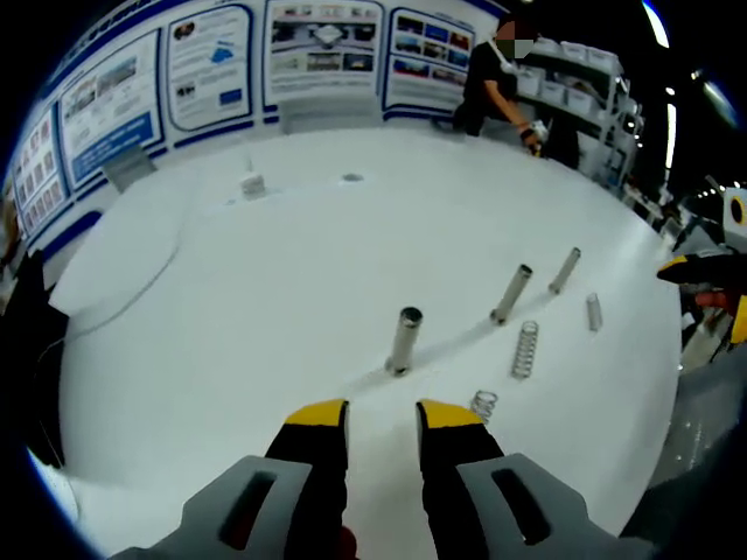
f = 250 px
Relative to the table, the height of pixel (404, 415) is 0.0 cm.
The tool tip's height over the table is 3.2 cm.
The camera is 15.4 cm above the table.
